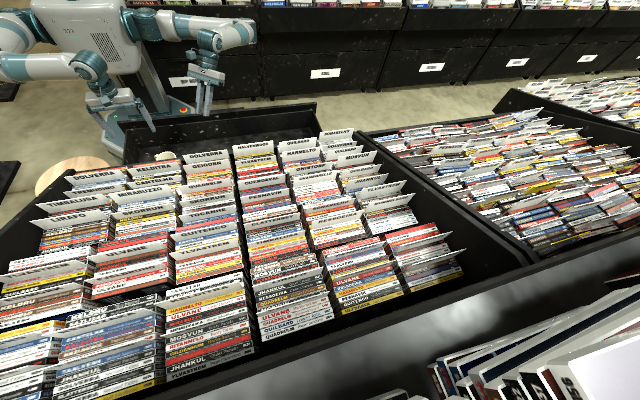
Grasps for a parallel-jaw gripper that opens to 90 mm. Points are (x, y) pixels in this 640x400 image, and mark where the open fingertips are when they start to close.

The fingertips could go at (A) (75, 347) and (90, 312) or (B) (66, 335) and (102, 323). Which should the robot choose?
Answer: A

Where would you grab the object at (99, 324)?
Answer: [[94, 337], [96, 316]]

